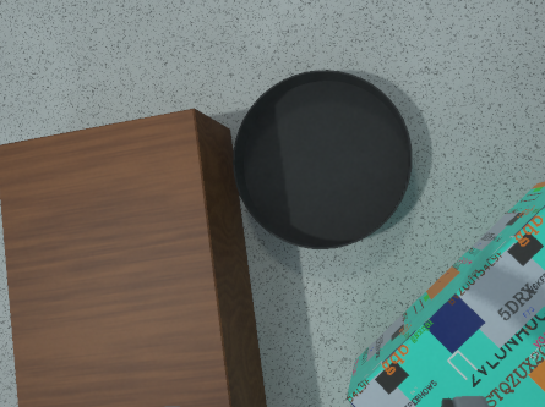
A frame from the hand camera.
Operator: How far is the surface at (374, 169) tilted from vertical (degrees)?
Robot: 90°
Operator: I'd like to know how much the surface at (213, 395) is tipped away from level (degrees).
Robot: 0°
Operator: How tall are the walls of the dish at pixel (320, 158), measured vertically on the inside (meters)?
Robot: 0.016 metres
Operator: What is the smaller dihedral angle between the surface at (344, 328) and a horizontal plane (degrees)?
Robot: 0°
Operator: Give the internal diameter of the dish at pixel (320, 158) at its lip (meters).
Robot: 0.096 metres
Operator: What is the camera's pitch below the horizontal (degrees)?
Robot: 76°
